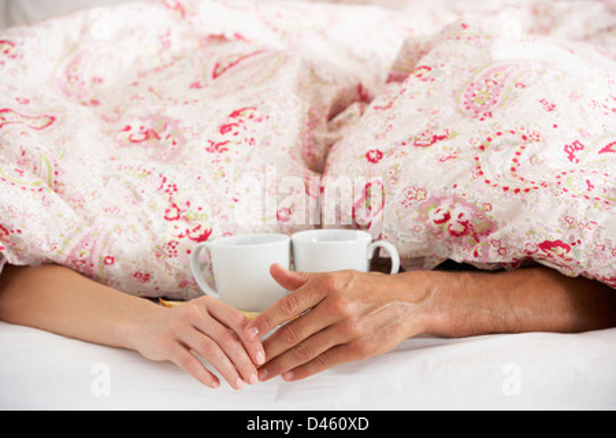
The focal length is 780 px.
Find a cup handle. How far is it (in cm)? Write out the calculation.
Pixel: (199, 271)
Edge pixels: (195, 247), (208, 294)
Span in pixels = sqrt((208 - 195)^2 + (294 - 247)^2) = 49 px
Actual span: about 5.4 cm
Distance from the camera = focal length * actual span / span in pixels = 780 * 5.4 / 49 = 86.0 cm
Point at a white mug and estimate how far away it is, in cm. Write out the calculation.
Pixel: (338, 251)
Edge pixels: (293, 249), (397, 252)
Span in pixels = sqrt((397 - 293)^2 + (252 - 249)^2) = 104 px
Actual span: about 10.7 cm
Distance from the camera = focal length * actual span / span in pixels = 780 * 10.7 / 104 = 80.2 cm
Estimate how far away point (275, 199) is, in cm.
92.3
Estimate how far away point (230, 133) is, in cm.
96.8
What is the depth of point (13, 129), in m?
0.922
